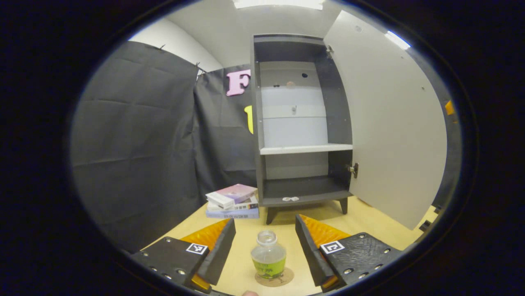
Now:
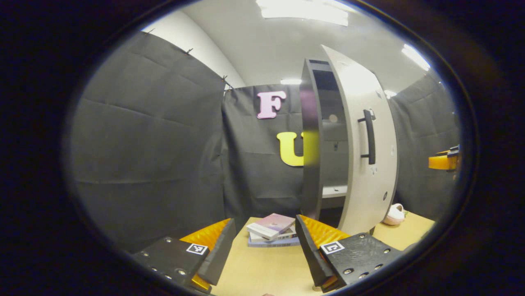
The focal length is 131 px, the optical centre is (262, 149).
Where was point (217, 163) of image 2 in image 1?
[189, 140]
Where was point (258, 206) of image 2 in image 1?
[228, 179]
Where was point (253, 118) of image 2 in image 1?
[223, 96]
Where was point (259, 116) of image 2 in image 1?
[228, 93]
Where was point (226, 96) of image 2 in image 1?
[198, 80]
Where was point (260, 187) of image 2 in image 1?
[230, 161]
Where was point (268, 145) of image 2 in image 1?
[236, 118]
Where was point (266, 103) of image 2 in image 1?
[234, 81]
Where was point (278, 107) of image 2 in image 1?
[246, 83]
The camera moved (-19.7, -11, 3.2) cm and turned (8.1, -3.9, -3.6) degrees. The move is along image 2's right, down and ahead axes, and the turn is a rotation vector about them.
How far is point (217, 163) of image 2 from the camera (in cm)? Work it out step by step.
Match in image 1: (189, 140)
Lens distortion: too large to triangulate
Depth by eye ≈ 107.5 cm
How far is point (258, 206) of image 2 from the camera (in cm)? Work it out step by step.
Match in image 1: (228, 179)
Lens distortion: too large to triangulate
Depth by eye ≈ 101.8 cm
